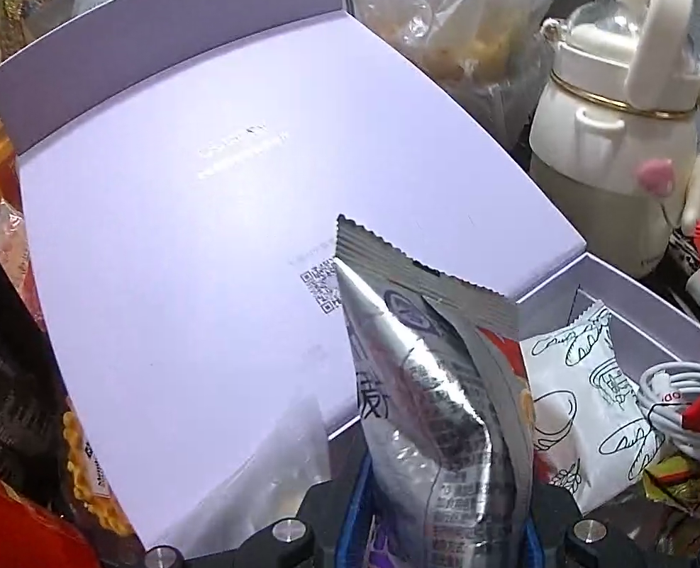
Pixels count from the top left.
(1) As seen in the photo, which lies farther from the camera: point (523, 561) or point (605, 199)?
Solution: point (605, 199)
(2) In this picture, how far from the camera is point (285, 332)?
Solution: about 6 in
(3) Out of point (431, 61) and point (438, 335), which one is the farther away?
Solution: point (431, 61)
